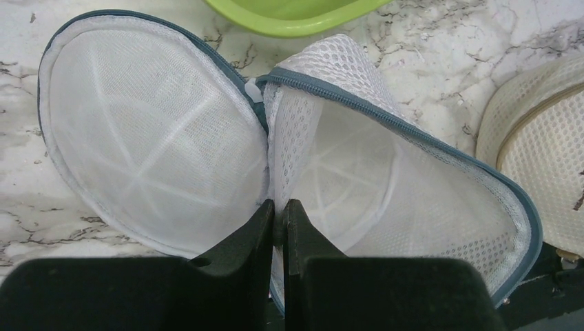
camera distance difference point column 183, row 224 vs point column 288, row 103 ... 1.9 in
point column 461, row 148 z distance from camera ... 11.7 in
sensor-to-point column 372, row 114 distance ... 4.9 in
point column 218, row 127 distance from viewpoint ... 5.7 in
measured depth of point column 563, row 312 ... 14.6 in
